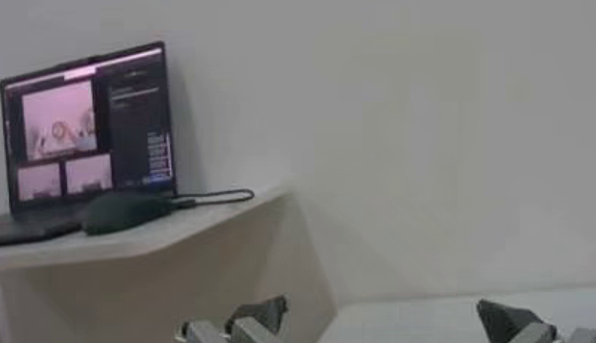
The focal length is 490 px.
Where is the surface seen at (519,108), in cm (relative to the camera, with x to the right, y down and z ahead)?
(30.7, -8.8, 64.8)

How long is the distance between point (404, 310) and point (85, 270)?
2.020ft

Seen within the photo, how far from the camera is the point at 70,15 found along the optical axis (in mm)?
923

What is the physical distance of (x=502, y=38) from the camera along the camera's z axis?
648 millimetres

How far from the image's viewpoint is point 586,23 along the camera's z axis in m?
0.605

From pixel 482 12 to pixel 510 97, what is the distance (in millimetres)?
124

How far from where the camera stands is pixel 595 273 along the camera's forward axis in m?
0.625

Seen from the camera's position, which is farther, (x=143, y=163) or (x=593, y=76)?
(x=143, y=163)

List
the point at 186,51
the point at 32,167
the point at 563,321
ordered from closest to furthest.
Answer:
the point at 563,321, the point at 186,51, the point at 32,167

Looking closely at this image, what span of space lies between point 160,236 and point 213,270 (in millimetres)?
372

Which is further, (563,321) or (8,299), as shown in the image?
(8,299)

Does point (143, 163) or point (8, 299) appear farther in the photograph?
point (8, 299)

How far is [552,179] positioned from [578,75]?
0.473 ft

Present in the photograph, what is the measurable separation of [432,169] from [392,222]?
102 millimetres

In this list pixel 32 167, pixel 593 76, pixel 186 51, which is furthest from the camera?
pixel 32 167

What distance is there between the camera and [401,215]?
72.7cm

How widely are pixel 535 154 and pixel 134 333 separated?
76.2cm

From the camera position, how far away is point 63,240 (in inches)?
22.27

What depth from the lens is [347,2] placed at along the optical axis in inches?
28.65

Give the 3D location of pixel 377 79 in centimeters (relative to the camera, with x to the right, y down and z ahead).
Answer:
(11.9, -13.5, 72.2)

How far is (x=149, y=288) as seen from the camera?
91.4cm

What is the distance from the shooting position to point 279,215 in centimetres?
80.6

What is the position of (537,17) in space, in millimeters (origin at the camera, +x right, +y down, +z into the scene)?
(322, -208, 628)
